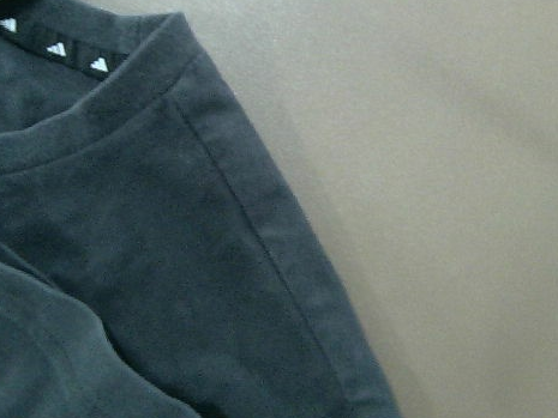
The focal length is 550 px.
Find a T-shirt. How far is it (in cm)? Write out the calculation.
Location: (66, 137)
Edges: (22, 329), (216, 69)
Span in pixels = sqrt((216 - 22)^2 + (329 - 69)^2) = 324 px
Physical span: about 10.4 cm
Distance = focal length * physical span / span in pixels = 550 * 10.4 / 324 = 17.7 cm
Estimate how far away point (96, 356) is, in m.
0.17
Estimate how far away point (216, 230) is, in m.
0.17
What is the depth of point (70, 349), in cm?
17.3
